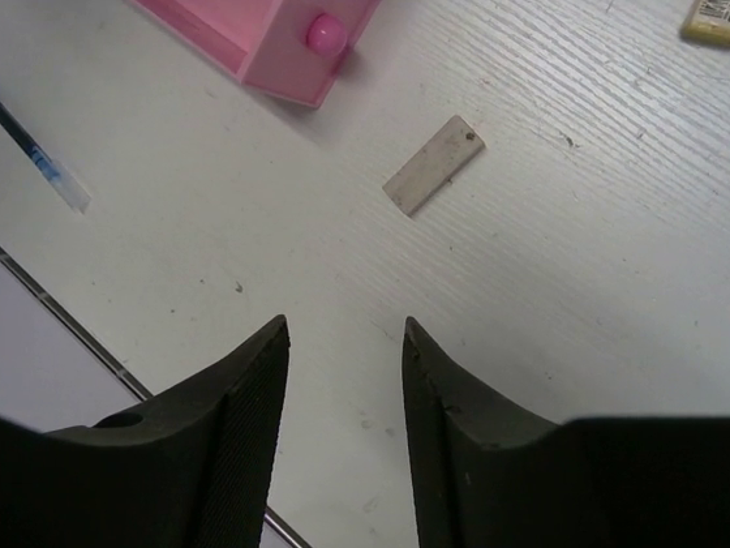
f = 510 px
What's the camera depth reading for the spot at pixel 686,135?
22.6 cm.
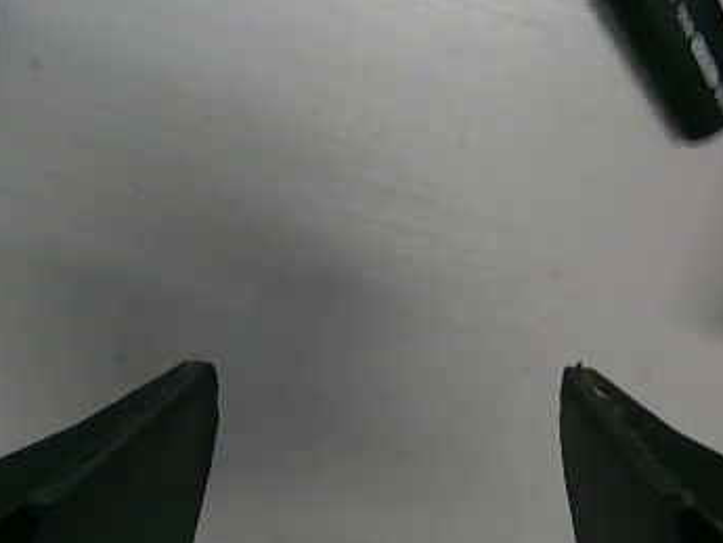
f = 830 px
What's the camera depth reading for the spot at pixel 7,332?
23.3 cm.
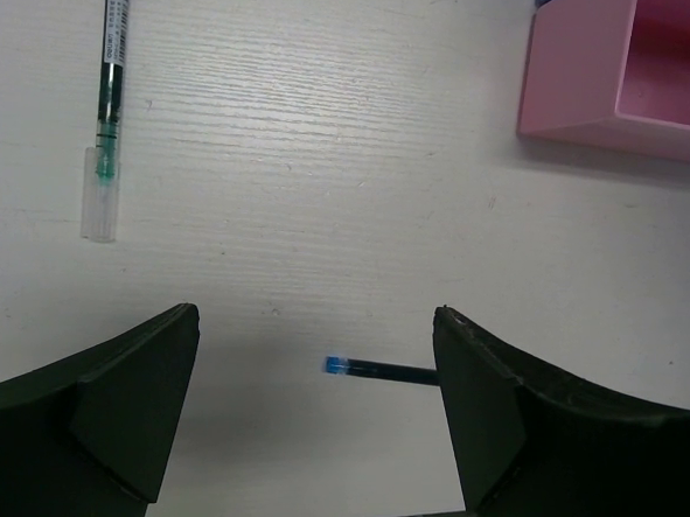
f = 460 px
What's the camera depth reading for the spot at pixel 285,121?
23.9 cm.
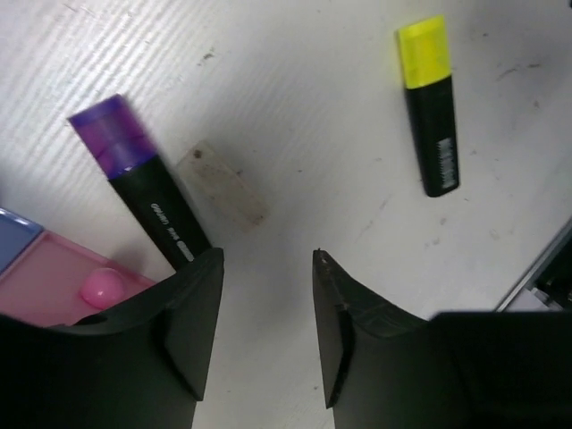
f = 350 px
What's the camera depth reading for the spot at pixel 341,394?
8.4 cm.
